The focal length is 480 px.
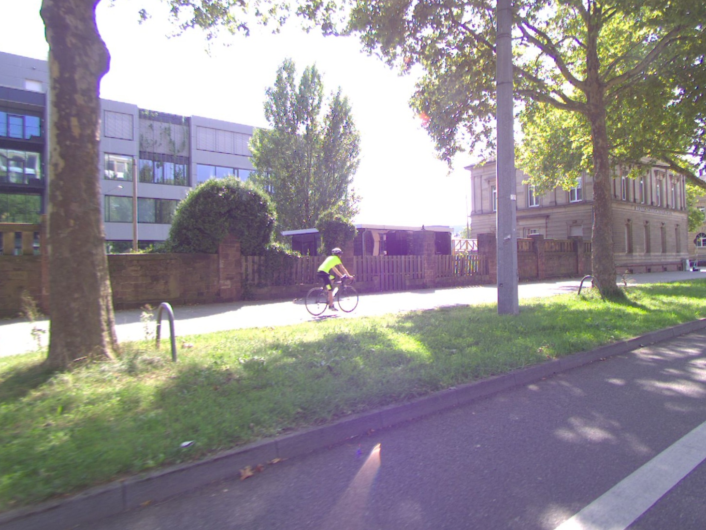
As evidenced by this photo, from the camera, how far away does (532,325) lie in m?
8.52

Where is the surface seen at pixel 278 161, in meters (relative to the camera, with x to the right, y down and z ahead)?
(-4.65, -6.24, 30.35)

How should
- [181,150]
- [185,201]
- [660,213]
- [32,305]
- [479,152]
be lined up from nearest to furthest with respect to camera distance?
1. [32,305]
2. [185,201]
3. [479,152]
4. [660,213]
5. [181,150]

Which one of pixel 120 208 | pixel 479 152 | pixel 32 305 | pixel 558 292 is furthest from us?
pixel 120 208

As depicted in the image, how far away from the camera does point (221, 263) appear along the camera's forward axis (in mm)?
15764

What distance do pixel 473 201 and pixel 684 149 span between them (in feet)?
66.8

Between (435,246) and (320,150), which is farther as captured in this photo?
(320,150)

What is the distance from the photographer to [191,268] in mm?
15324

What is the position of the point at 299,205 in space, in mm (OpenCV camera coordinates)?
(-3370, -3622, 30555)

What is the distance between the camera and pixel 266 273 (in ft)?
54.8

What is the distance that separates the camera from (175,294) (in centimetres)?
1499

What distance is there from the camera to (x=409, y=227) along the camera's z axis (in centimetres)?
2250

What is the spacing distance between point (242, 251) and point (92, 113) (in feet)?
35.4

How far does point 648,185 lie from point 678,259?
7.82 meters

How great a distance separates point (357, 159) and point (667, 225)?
2740cm

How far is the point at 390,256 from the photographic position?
2016 cm

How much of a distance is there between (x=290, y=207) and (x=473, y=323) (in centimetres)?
2305

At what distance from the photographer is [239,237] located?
52.9 feet

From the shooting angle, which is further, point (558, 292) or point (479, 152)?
point (479, 152)

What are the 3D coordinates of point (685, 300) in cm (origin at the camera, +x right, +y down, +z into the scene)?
(925, 94, 1285)

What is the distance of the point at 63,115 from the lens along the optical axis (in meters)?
5.52

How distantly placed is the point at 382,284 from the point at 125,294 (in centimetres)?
959

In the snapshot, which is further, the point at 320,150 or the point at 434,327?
the point at 320,150
